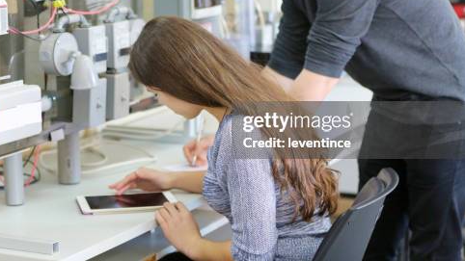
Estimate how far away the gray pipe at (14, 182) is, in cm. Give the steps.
Edge pixels: (12, 154), (15, 206)
True size ≈ 12.8 cm
Apparent size = √((15 − 12)² + (206 − 154)²) = 52 px
Focal length ≈ 910 px
Depth = focal length × true size / apparent size = 910 × 12.8 / 52 = 224.0 cm
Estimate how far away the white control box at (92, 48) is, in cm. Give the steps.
Edge pixels: (92, 25), (98, 75)
True size ≈ 13.2 cm
Apparent size = √((98 − 92)² + (75 − 25)²) = 50 px
Depth = focal length × true size / apparent size = 910 × 13.2 / 50 = 240.2 cm
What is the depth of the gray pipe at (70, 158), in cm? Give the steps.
Edge pixels: (71, 132), (72, 184)
True size ≈ 14.0 cm
Apparent size = √((72 − 71)² + (184 − 132)²) = 52 px
Depth = focal length × true size / apparent size = 910 × 14.0 / 52 = 245.0 cm
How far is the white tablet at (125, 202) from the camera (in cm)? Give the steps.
Edge pixels: (77, 205), (176, 199)
True size ≈ 23.8 cm
Apparent size = √((176 − 77)² + (205 − 199)²) = 99 px
Depth = focal length × true size / apparent size = 910 × 23.8 / 99 = 218.8 cm
